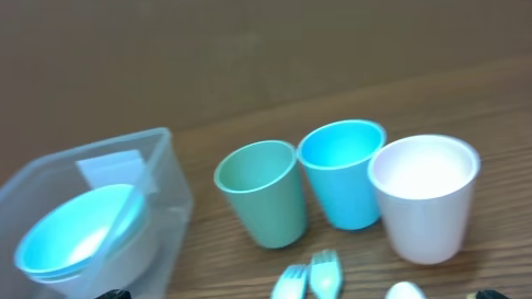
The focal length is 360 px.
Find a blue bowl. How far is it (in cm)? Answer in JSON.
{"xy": [61, 242], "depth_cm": 37.3}
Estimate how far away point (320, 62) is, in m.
0.578
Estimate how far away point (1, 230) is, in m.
0.360
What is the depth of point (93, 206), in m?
0.393
